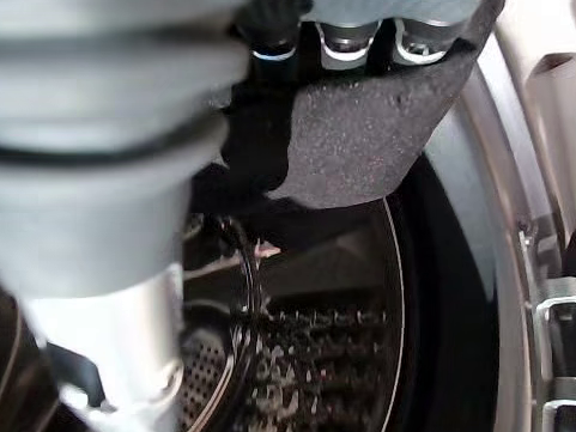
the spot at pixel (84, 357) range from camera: 7 cm
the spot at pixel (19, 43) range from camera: 4 cm
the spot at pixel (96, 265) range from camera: 6 cm
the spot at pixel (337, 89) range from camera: 11 cm
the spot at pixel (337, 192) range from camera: 13 cm
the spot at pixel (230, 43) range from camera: 6 cm
